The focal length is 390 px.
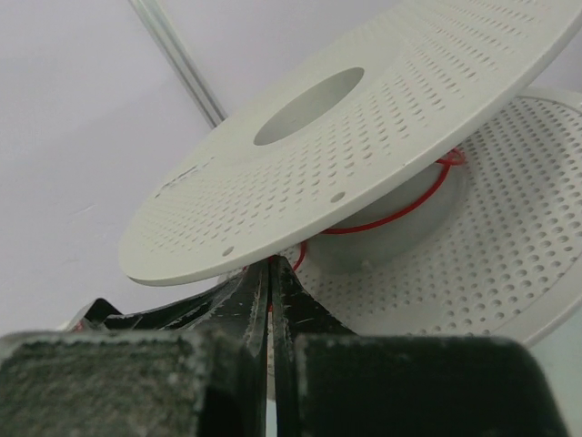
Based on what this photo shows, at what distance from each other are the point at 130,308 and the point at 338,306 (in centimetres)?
57.9

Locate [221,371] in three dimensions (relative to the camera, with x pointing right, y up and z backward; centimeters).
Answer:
(-0.6, -1.3, -3.4)

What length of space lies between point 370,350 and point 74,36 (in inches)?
30.58

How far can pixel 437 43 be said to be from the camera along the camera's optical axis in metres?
0.129

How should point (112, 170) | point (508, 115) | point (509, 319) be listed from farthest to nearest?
point (112, 170), point (508, 115), point (509, 319)

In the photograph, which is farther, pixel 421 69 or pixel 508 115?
pixel 508 115

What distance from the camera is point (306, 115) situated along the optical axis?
19.1 cm

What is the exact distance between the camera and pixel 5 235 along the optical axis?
1.740 ft

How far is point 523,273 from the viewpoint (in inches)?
4.63

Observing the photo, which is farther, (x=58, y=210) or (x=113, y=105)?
(x=113, y=105)

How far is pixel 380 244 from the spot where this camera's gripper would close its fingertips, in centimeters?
4.5

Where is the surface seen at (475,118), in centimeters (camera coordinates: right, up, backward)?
(3.6, 2.0, -7.9)

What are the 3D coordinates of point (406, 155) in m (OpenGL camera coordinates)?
(0.023, 0.013, -0.081)

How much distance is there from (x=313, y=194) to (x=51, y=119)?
0.650 m

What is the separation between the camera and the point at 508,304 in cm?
11.3

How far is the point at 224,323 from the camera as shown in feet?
0.272

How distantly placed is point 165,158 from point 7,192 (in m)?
0.268

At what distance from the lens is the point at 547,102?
169 mm

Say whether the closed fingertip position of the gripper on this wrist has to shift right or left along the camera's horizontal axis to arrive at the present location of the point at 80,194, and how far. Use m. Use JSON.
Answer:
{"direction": "left", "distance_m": 0.332}

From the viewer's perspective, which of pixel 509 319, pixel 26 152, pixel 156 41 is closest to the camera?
pixel 509 319

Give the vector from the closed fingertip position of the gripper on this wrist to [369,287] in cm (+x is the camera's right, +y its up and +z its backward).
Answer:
(3.8, -0.9, -0.3)

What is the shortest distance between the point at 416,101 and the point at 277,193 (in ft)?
0.139

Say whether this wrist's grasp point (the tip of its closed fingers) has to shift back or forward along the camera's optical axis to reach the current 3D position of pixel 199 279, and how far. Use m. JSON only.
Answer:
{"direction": "back", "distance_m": 0.049}

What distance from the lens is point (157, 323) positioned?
0.199 metres

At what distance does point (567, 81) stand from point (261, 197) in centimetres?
55.0

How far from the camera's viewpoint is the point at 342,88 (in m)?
0.180

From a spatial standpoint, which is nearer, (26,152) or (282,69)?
(26,152)
